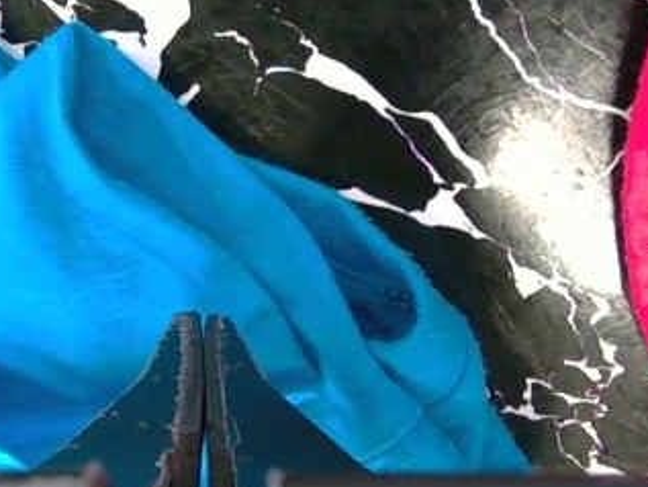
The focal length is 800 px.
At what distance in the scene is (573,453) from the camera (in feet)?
0.551

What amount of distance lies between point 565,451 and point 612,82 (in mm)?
73

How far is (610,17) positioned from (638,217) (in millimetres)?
34

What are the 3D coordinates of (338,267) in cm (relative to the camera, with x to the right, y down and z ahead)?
(0.2, 0.4, 15.6)

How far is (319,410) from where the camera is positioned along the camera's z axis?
0.153 m

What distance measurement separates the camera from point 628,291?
15.5 centimetres

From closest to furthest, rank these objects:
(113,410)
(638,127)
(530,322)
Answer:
1. (113,410)
2. (638,127)
3. (530,322)

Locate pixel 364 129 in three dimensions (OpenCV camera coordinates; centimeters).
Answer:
(0.7, -2.1, 15.0)

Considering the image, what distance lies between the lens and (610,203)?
0.150m

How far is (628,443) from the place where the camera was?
0.165m

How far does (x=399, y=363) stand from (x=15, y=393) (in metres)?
0.080

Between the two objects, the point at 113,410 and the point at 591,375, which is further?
the point at 591,375

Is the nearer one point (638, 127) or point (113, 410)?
point (113, 410)

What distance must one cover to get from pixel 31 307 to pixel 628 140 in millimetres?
111

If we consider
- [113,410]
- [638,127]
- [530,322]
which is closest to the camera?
[113,410]

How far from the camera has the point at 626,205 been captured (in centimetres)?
14.3

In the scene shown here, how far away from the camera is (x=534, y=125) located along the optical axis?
5.78 inches

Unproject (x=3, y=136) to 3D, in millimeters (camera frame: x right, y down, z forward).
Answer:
(-58, -20, 140)

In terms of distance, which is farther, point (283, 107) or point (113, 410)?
point (283, 107)

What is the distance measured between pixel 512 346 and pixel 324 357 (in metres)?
0.038

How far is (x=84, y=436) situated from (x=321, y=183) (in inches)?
3.08

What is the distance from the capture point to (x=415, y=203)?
15.4cm

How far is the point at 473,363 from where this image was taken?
0.514 feet
